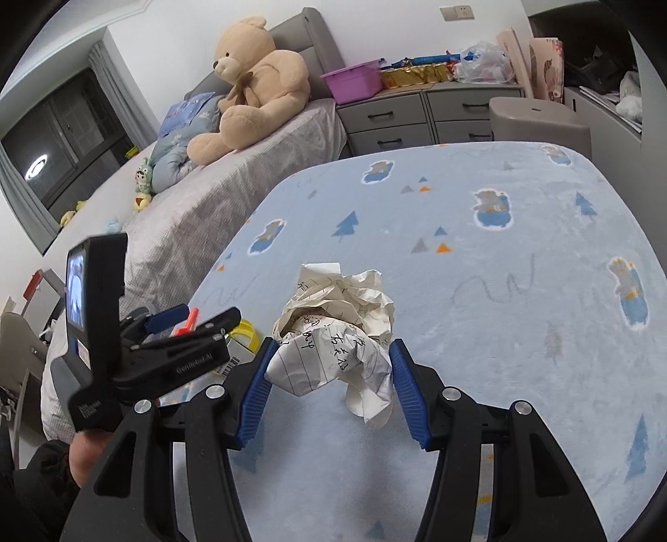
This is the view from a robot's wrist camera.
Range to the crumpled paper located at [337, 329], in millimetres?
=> 108 mm from the camera.
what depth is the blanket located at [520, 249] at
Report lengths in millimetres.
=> The depth is 215 mm.
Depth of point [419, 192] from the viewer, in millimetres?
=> Its depth is about 342 mm.
